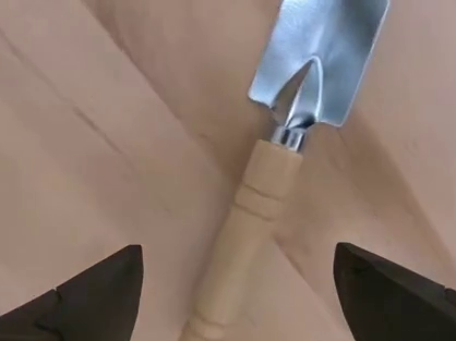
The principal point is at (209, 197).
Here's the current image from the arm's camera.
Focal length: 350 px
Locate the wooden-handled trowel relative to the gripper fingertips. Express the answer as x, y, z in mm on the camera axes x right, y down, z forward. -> (24, -61, 4)
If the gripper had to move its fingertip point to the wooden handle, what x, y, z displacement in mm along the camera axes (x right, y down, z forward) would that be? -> (11, -30, 6)
